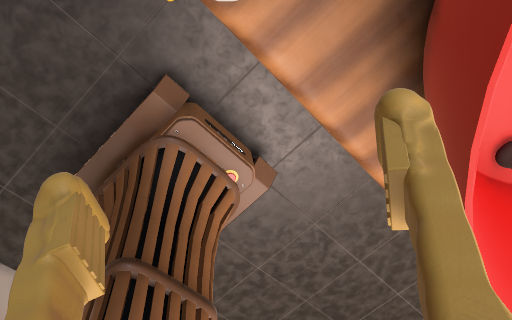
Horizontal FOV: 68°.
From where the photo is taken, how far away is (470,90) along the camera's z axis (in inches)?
6.84

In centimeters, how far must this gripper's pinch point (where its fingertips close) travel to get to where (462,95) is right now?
12.7

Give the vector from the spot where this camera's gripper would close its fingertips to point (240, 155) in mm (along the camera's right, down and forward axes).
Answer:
(-36, -14, 932)

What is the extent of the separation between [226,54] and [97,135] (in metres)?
0.479

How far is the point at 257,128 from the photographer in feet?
4.040

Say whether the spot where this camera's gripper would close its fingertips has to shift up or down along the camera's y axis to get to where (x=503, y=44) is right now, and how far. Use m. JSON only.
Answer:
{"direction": "up", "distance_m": 0.045}

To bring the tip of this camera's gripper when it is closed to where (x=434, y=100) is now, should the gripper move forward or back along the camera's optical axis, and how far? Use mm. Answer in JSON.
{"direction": "forward", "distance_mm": 127}

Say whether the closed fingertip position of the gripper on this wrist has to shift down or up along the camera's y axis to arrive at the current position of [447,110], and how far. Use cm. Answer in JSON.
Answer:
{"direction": "up", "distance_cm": 3.0}

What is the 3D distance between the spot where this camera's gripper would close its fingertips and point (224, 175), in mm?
920

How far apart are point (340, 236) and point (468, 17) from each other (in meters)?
1.367

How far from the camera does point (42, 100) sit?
1.115 m

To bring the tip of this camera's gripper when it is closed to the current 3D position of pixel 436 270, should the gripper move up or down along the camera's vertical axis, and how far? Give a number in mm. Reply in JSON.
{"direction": "down", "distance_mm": 19}

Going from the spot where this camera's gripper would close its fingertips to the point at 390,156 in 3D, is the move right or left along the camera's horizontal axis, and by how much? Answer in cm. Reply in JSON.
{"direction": "right", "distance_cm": 4.3}

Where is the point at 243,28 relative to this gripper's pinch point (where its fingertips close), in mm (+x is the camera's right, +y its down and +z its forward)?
(-1, -104, 158)

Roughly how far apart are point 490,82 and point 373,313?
5.934ft

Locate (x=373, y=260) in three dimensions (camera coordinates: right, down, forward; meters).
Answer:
(0.491, 0.420, 1.575)

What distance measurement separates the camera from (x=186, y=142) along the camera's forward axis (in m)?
1.005

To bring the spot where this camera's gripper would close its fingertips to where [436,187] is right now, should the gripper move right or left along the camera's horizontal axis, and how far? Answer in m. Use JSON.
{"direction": "right", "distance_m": 0.050}

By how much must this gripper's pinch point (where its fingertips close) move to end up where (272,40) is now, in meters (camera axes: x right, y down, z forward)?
(0.021, -0.096, 0.163)

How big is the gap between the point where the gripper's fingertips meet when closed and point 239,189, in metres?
0.972
